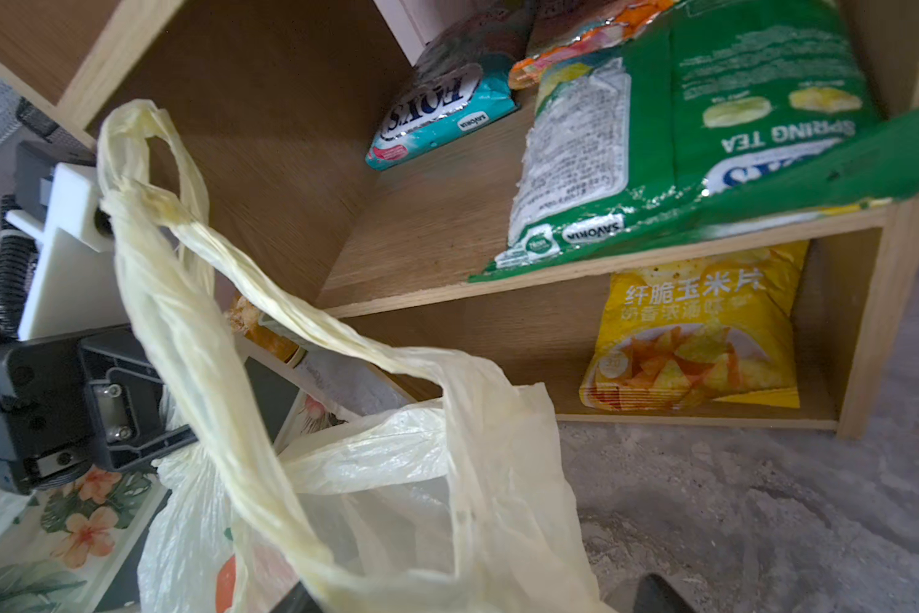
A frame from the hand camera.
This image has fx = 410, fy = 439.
### What is the forward (approach-axis) distance from the jaw tips to the green snack packet? Answer in cm. Tell me briefly.
Around 9.6 cm forward.

### The green snack packet sideways from the fingers: how far? Answer in cm. Tell me briefly.
Probably 6.9 cm right.

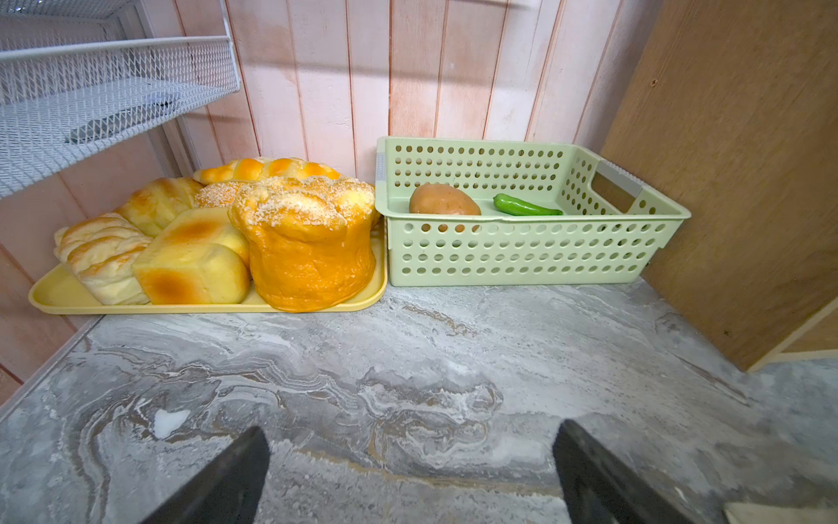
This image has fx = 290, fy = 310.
### What is the forward (approach-axis) distance from the jaw tips to the green basket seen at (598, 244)? Answer in cm. Tell me briefly.
Around 19.8 cm forward.

### The green pepper sideways from the fingers: how far? Answer in cm. Tell me briefly.
Probably 15.0 cm right.

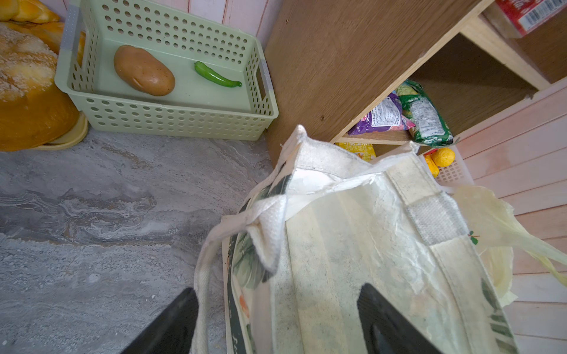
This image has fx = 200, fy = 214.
### What is the forward (approach-axis) distance from the jaw tips to the bag seen at (410, 248)? Answer in cm. Tell me briefly.
Around 7.7 cm forward.

### The potato sideways from the fingers: how far? Answer in cm. Tell me briefly.
Probably 21.1 cm left.

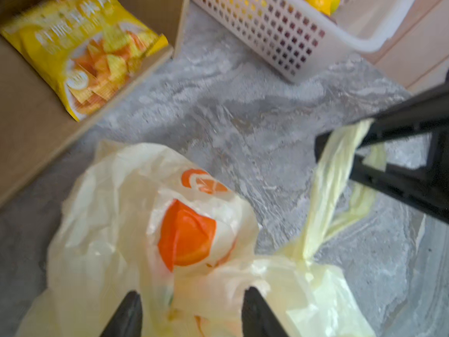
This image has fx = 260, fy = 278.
### What is the forward (approach-axis) distance from the jaw tips to the yellow chip packet? Answer in cm. Tell me briefly.
Around 23.2 cm forward.

### The yellow chip packet sideways from the fingers: how far? Answer in cm. Tell me briefly.
Probably 11.1 cm left.

